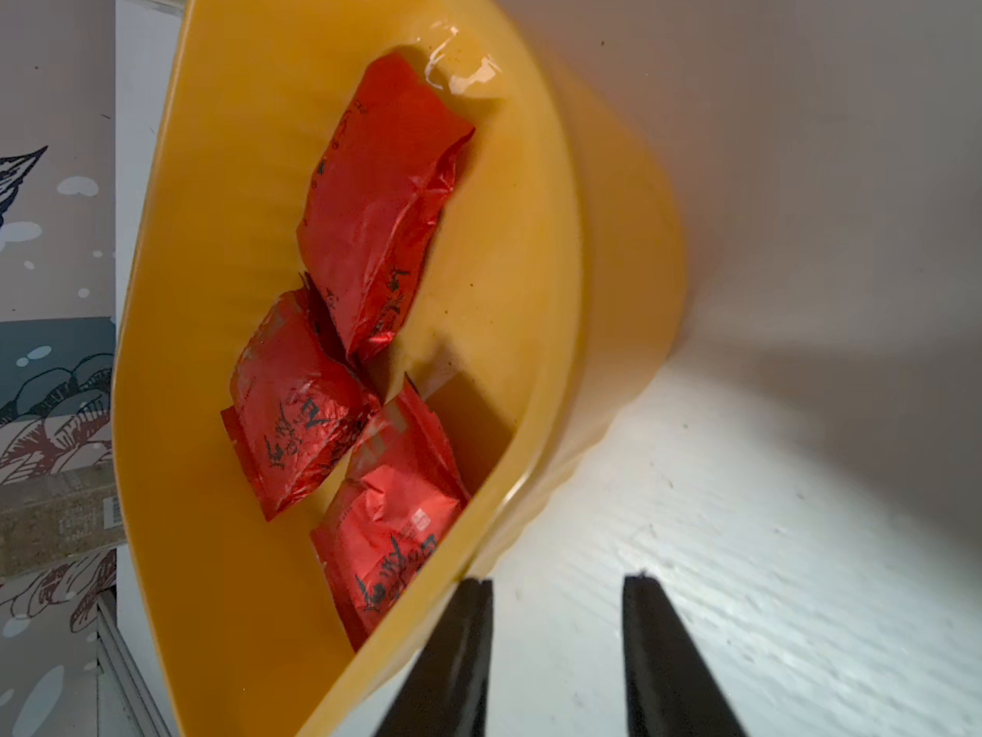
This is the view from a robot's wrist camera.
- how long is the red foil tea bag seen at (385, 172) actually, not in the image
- approx. 3.1 inches
